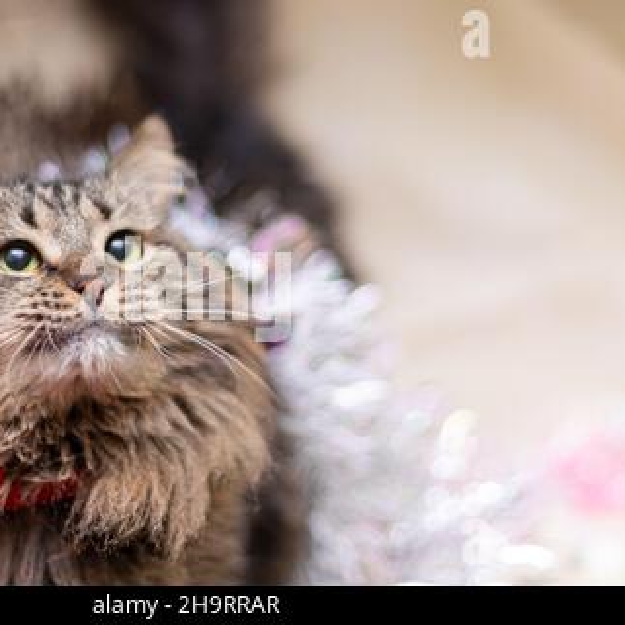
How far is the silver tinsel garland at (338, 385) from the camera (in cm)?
71.9
